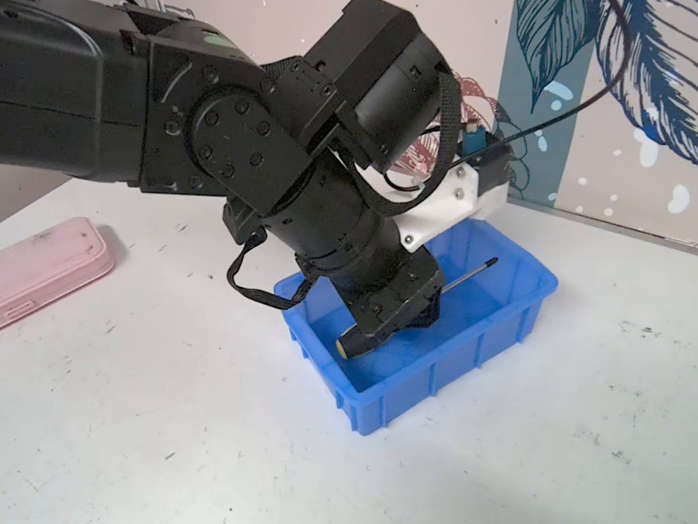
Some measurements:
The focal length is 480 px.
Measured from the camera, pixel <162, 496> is 33.1 centimetres away.
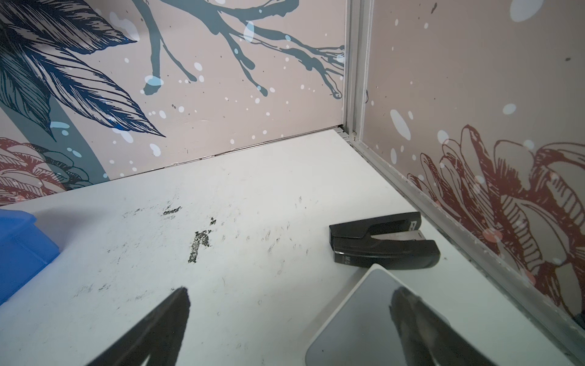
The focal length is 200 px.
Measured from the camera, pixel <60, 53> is 34.1 centimetres away.
